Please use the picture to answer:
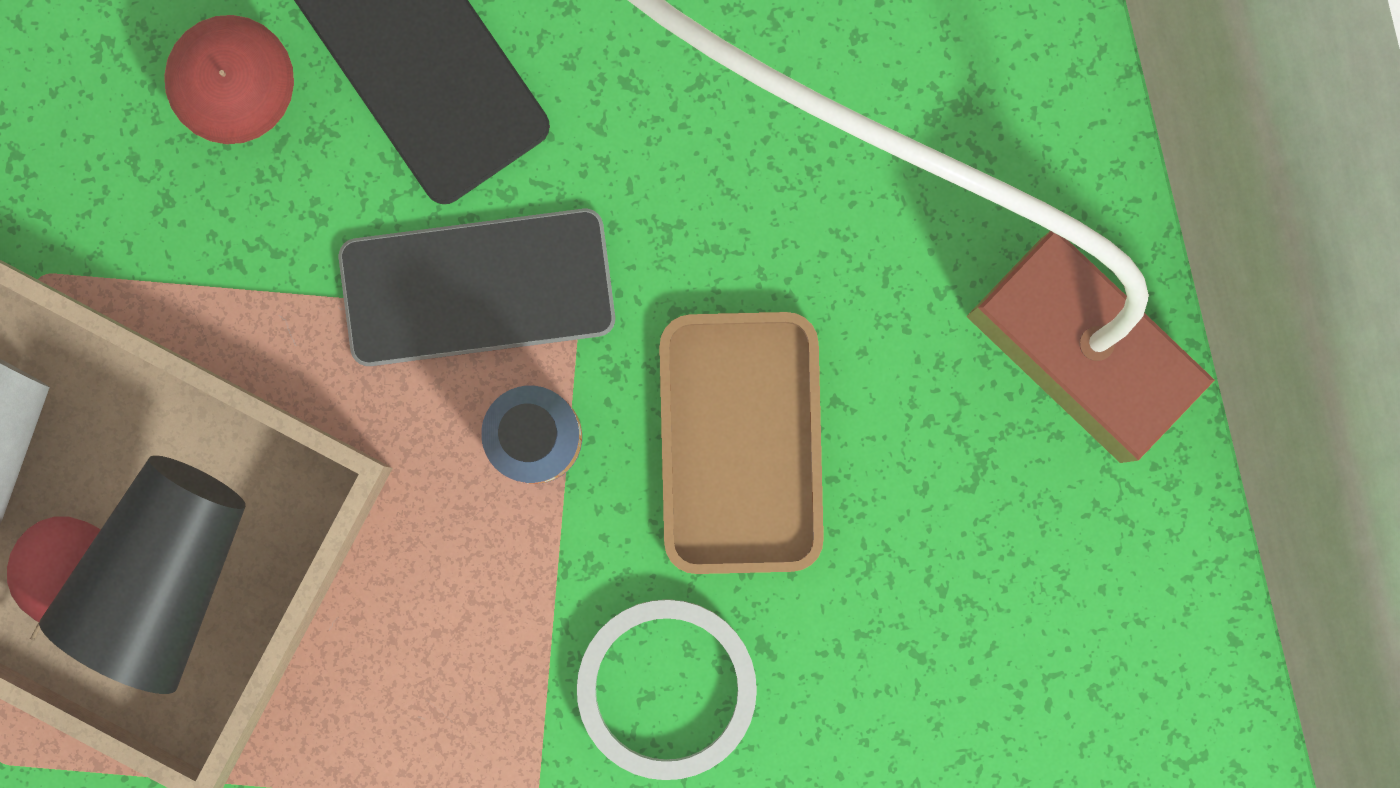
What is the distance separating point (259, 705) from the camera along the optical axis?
2548mm

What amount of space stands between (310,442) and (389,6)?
24.7 cm

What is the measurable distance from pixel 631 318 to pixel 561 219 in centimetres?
6.5

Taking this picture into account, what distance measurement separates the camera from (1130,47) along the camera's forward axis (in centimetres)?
261.5

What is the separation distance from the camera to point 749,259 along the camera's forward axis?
261.2 cm

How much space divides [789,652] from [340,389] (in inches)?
10.98

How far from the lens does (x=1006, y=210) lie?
8.572ft

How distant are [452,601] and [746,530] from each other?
16.2 centimetres

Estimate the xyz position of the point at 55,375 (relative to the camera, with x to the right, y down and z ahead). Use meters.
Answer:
(-0.345, -0.010, 2.605)

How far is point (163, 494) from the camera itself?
8.128 feet

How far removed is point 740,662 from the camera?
2.582 meters

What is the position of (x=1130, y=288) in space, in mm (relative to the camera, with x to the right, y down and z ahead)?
(208, -51, 2345)

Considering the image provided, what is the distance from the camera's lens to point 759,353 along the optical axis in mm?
2608

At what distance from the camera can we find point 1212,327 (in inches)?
122.06

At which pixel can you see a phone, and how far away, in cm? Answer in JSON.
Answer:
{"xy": [476, 287], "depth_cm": 260.1}
